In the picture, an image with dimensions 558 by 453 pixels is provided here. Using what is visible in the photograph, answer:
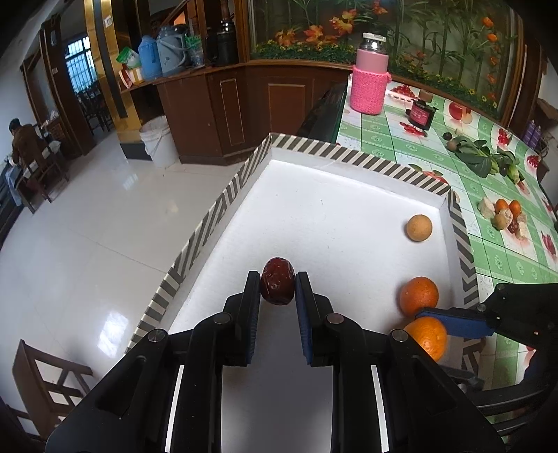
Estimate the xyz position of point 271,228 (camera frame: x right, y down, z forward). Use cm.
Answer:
(-0.4, 0.1, 18.7)

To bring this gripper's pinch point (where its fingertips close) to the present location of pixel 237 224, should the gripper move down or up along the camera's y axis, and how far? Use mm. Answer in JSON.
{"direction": "up", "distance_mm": 37}

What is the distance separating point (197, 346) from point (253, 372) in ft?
0.258

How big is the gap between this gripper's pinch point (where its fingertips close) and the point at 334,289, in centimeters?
5.2

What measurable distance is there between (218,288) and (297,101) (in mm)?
1306

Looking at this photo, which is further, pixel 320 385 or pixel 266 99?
pixel 266 99

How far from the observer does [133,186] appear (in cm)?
146.7

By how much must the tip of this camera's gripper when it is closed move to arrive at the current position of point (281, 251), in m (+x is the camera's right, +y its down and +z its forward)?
(0.005, -0.016, 0.044)

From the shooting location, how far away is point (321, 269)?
0.165m

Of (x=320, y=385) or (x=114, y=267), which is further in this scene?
(x=114, y=267)

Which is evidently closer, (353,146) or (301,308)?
(301,308)

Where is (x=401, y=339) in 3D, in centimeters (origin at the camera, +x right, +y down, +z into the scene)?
(4.6, 4.1, 6.1)

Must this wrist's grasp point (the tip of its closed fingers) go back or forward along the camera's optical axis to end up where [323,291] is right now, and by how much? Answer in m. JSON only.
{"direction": "forward", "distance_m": 0.023}

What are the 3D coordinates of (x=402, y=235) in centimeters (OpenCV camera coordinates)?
(12.3, 0.8, 18.6)

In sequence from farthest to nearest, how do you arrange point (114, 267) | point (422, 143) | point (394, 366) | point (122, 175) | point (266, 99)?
point (122, 175) → point (266, 99) → point (114, 267) → point (422, 143) → point (394, 366)

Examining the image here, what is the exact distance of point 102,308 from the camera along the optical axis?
85.1cm

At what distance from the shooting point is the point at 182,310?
138mm

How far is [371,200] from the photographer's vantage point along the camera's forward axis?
213 mm

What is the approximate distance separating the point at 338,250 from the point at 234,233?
8.9cm

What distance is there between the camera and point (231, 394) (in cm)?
10.6

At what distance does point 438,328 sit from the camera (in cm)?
8.7

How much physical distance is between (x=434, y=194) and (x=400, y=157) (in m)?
0.115

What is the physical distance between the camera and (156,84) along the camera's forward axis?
3.365 ft

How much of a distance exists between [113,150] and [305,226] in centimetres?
287.4

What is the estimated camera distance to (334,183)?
0.746 feet

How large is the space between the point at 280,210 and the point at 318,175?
0.229 ft

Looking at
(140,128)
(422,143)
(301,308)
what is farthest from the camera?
(140,128)
